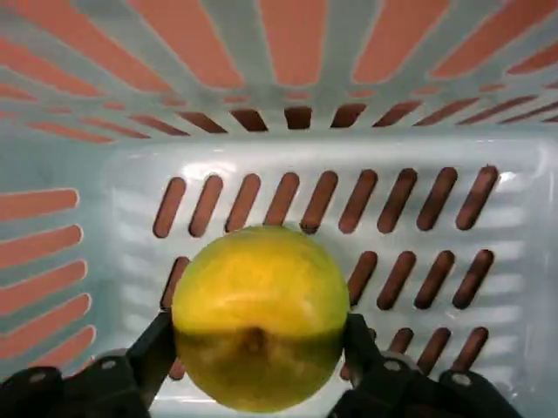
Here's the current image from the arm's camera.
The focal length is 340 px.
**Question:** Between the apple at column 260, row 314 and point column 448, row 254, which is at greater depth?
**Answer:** Point column 448, row 254.

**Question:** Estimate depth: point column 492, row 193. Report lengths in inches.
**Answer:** Approx. 7 in.

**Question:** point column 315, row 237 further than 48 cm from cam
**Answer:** Nope.

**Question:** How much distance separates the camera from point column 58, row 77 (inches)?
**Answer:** Approx. 3 in.

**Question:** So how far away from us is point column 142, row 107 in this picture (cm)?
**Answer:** Approx. 11 cm.

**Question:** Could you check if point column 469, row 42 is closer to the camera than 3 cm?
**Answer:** Nope.

